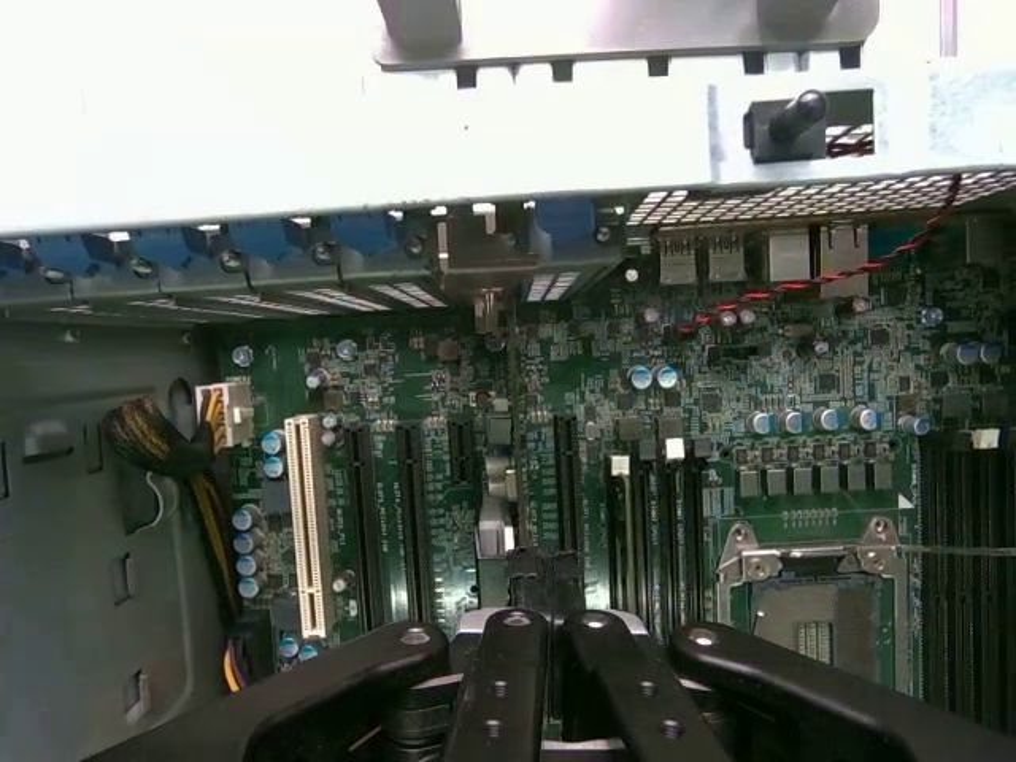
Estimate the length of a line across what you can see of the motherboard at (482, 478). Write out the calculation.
Real size: about 27.9 cm
Endpoints: (232, 490), (927, 458)
Size in the image = sqrt((927 - 232)^2 + (490 - 458)^2) = 696 px
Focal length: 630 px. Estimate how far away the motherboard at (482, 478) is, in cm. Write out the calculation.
Distance from the camera = focal length * real size / size in the image = 630 * 27.9 / 696 = 25.3 cm
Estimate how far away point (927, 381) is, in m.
0.245
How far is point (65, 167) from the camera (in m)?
0.096
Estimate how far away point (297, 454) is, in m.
0.238
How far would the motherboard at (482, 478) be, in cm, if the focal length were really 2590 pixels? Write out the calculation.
Distance from the camera = focal length * real size / size in the image = 2590 * 27.9 / 696 = 103.8 cm
